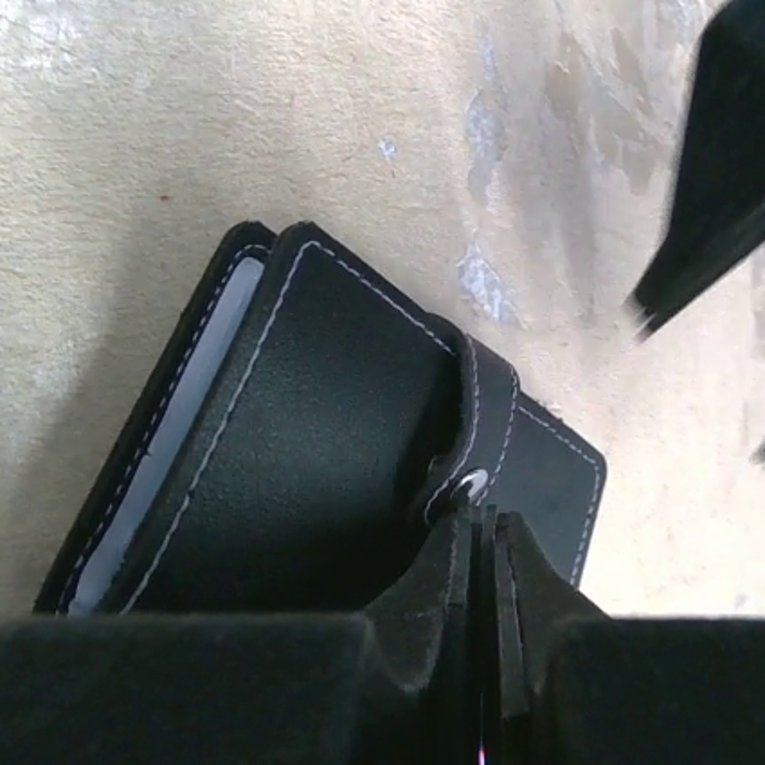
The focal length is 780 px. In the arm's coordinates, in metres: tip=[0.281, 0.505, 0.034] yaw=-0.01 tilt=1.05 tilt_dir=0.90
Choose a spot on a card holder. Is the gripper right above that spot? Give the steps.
Card holder: at (332, 420)
Spot straight below the gripper: (369, 519)
Error right in the picture ≈ -0.025 m
Error up in the picture ≈ 0.024 m
Picture right, in the arm's axes = (cos(yaw), sin(yaw)) = (cos(-0.01), sin(-0.01)) = (1.000, -0.010)
Picture up, in the arm's axes = (-sin(yaw), cos(yaw)) = (0.010, 1.000)
Move = error right * picture right + error up * picture up = -0.025 * (1.000, -0.010) + 0.024 * (0.010, 1.000) = (-0.025, 0.024) m
Target = tip + move = (0.281, 0.505) + (-0.025, 0.024) = (0.256, 0.529) m
Distance to move = sqrt((-0.025)^2 + 0.024^2) = 0.035 m
Lined up (within 0.02 m)? 0.035 >= 0.02, so no
